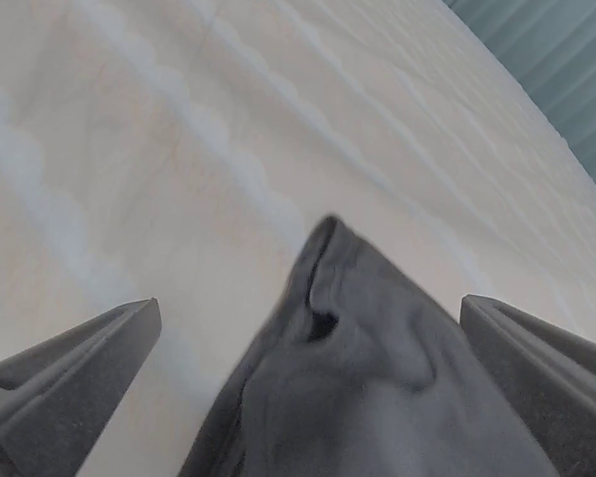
Prompt: So how far away from us is point (303, 311) in this picture?
Response: 14.1 cm

Prompt: How much more remote from the camera is point (357, 119) than point (226, 327)?
Response: 9.7 cm

Prompt: Tell me which of point (222, 25) and point (41, 270) is more distant from the lens.
Response: Point (222, 25)

Prompt: depth of point (139, 312)
Response: 9.5 cm

